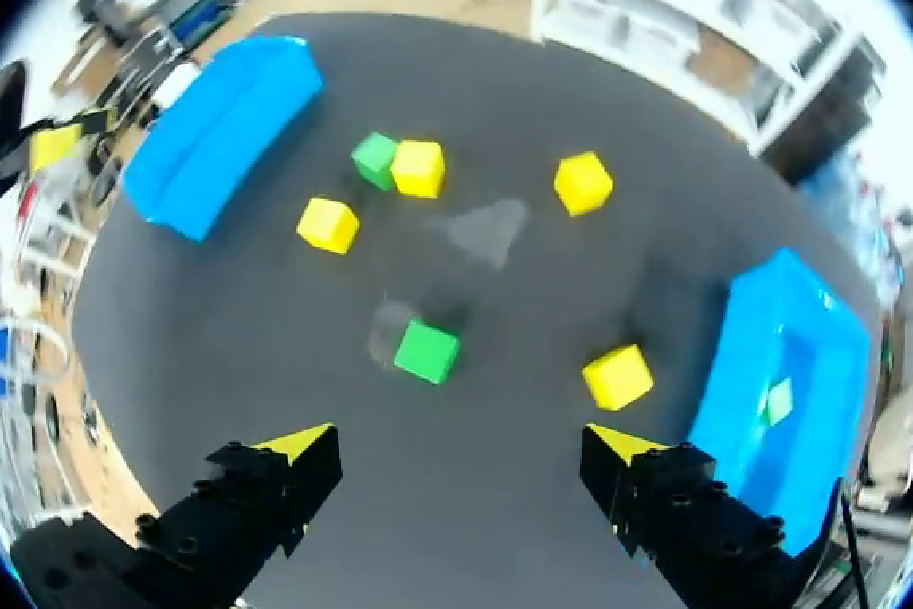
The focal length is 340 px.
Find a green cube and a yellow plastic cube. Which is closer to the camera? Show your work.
Green cube: pixel (427, 351), depth: about 19.3 cm
Yellow plastic cube: pixel (418, 168), depth: about 22.3 cm
Comparison: 19.3 < 22.3
Answer: green cube
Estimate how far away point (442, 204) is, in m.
0.25
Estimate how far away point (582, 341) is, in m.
0.22
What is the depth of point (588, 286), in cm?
22.7
